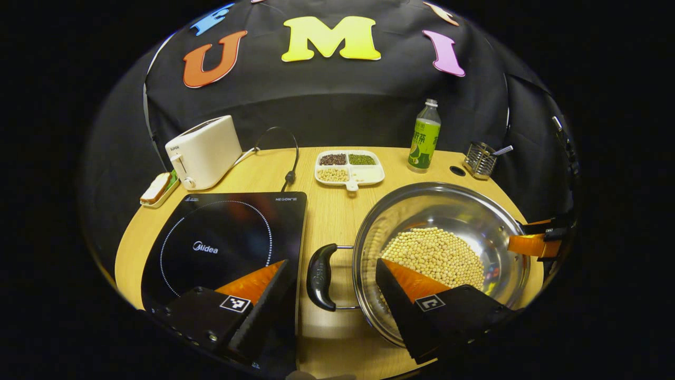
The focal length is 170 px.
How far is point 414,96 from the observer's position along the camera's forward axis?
0.489 m

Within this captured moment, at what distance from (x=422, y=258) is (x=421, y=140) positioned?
0.295 meters

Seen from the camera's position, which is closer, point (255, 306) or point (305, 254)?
point (255, 306)

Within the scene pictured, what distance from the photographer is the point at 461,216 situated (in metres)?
0.223

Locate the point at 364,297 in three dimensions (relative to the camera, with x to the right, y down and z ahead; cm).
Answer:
(2.3, 9.5, 10.9)

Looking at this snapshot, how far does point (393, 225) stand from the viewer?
0.223 meters

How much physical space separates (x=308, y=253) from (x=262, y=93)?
1.916ft

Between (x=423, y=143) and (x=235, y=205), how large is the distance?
0.416 m

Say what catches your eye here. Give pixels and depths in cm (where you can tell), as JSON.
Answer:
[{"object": "green bottle", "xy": [425, 138], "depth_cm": 33.4}, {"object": "induction cooktop", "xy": [221, 247], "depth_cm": 17.7}, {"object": "divided dish", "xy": [349, 168], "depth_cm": 38.6}, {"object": "wire holder", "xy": [478, 160]}, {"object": "pot", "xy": [440, 253], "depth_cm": 19.8}, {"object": "toaster", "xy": [203, 152], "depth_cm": 29.9}]

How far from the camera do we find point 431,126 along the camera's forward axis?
0.310 meters

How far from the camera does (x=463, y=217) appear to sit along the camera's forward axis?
0.728 feet

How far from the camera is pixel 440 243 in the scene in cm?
21.2

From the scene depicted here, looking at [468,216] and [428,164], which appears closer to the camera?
[468,216]

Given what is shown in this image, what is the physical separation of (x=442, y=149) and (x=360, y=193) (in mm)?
514

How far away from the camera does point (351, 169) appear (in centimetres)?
38.8

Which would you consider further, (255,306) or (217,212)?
(217,212)

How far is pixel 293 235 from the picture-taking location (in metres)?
0.205

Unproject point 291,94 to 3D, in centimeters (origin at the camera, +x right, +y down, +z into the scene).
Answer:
(-15.1, -38.1, 47.6)
